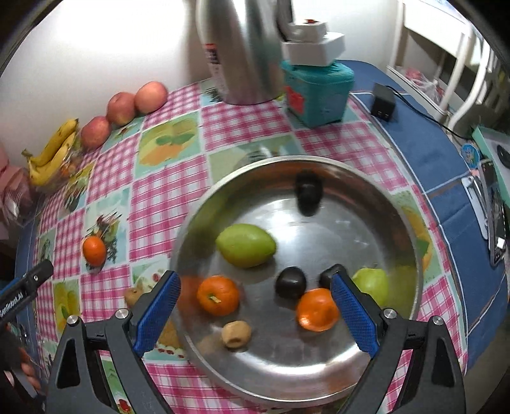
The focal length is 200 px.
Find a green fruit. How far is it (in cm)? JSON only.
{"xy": [245, 246], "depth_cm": 15.6}
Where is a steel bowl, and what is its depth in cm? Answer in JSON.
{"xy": [289, 365], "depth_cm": 14.0}
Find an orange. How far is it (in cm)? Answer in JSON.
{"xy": [317, 312], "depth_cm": 13.0}
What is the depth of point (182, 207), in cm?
21.9
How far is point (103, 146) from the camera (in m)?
0.32
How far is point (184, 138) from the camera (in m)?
0.27
